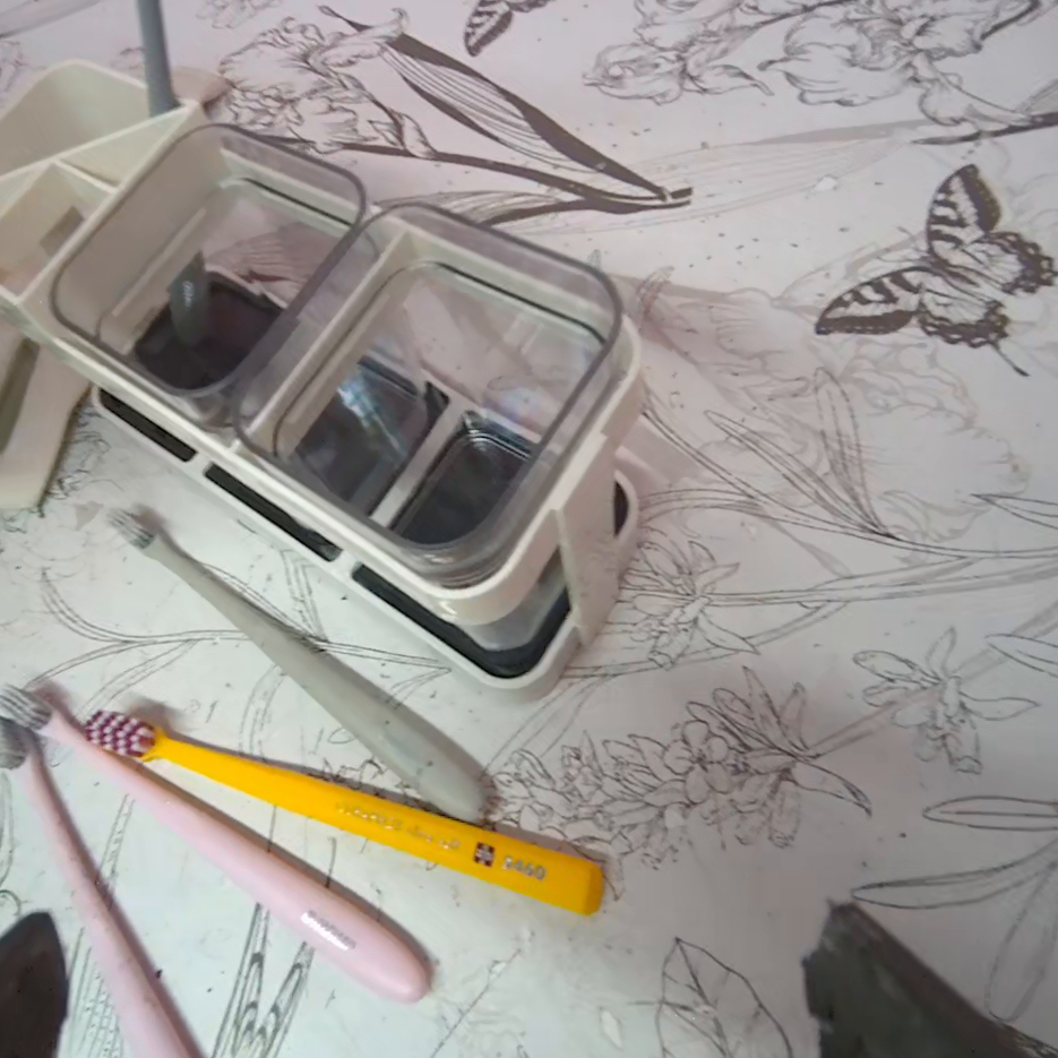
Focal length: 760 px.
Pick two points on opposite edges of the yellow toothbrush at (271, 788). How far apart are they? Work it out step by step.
Actual size ≈ 17.7 cm
Endpoints: (86, 730), (602, 892)
Size in pixels = √((602 - 86)² + (892 - 730)²) = 541 px
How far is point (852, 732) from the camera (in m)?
0.227
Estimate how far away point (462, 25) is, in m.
0.397
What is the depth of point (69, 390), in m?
0.341
